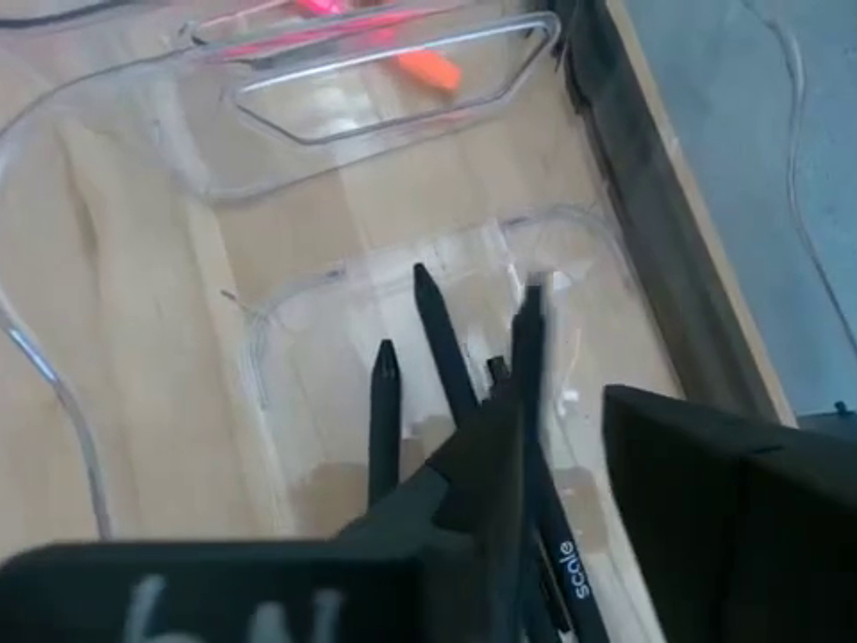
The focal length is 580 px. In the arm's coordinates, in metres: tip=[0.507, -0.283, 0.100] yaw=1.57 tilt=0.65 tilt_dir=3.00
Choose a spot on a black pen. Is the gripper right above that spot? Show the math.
Black pen: pixel (386, 372)
Where the gripper would land: (512, 451)
Offset right in the image ≈ -0.046 m
Offset up in the image ≈ 0.025 m
Image right, in the arm's axes = (cos(yaw), sin(yaw)) = (cos(1.57), sin(1.57)) = (0.001, 1.000)
Image up, in the arm's axes = (-sin(yaw), cos(yaw)) = (-1.000, 0.001)
Move = offset right × image right + offset up × image up = -0.046 × (0.001, 1.000) + 0.025 × (-1.000, 0.001) = (-0.025, -0.046) m
New position = tip + move = (0.507, -0.283) + (-0.025, -0.046) = (0.482, -0.329) m
Length of the move = √((-0.025)² + (-0.046)²) = 0.052 m
Lined up (within 0.02 m)? 0.052 ≥ 0.02, so no
